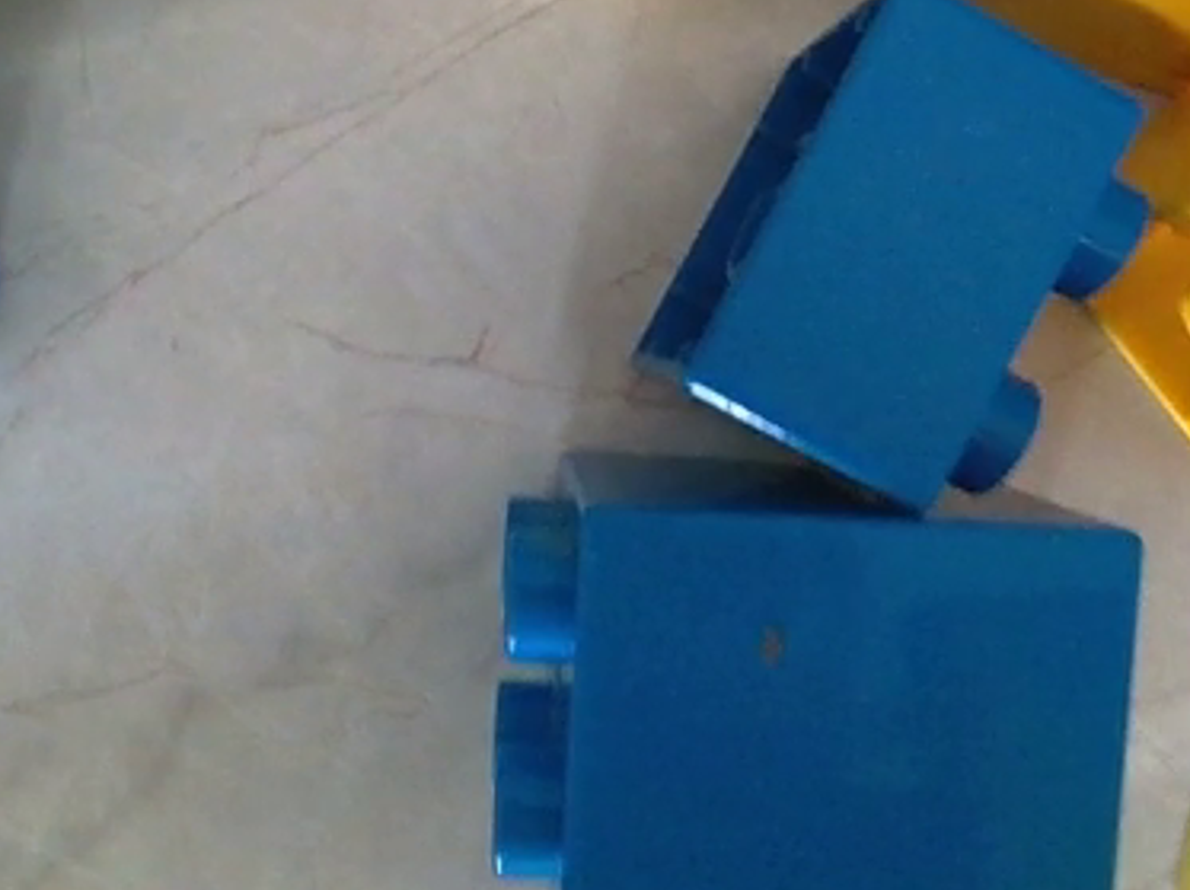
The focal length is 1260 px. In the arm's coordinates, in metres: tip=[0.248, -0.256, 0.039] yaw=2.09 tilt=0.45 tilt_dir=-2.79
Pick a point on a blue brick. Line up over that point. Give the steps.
Blue brick: pixel (831, 754)
Where the gripper would land: (566, 841)
Offset right in the image ~ 0.017 m
Offset up in the image ~ 0.009 m
Image right, in the arm's axes = (cos(yaw), sin(yaw)) = (cos(2.09), sin(2.09)) = (-0.496, 0.868)
Image up, in the arm's axes = (-sin(yaw), cos(yaw)) = (-0.868, -0.496)
Move = offset right * image right + offset up * image up = 0.017 * (-0.496, 0.868) + 0.009 * (-0.868, -0.496) = (-0.016, 0.010) m
Goal = tip + move = (0.248, -0.256) + (-0.016, 0.010) = (0.232, -0.246) m
Distance to move = sqrt((-0.016)**2 + 0.010**2) = 0.019 m
Already lined up (within 0.02 m)? 0.019 < 0.02, so yes
